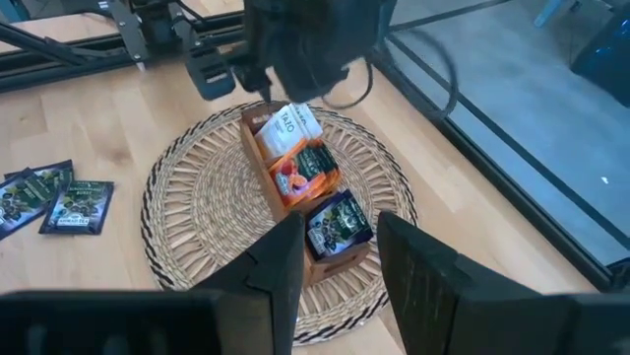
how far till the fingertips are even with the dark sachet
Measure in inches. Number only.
9.7

